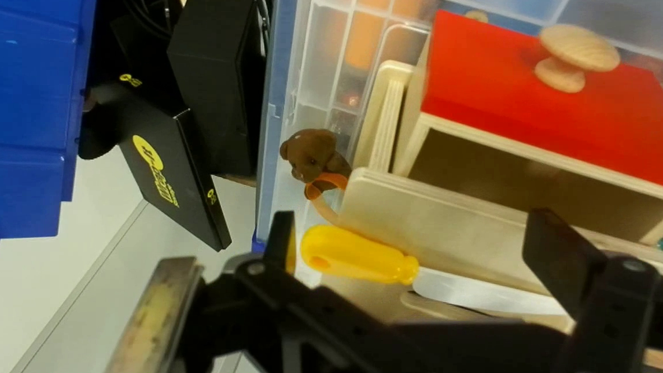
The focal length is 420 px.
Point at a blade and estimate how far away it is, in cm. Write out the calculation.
Position in the image: (443, 287)
Edge pixels: (414, 280), (563, 314)
Span in the image = √((563 − 414)² + (314 − 280)²) = 153 px
True span ≈ 7.2 cm
Depth = focal length × true span ÷ span in the image = 420 × 7.2 ÷ 153 = 19.8 cm
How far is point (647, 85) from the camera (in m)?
0.20
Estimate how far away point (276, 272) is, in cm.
11.1
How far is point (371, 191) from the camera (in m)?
0.18
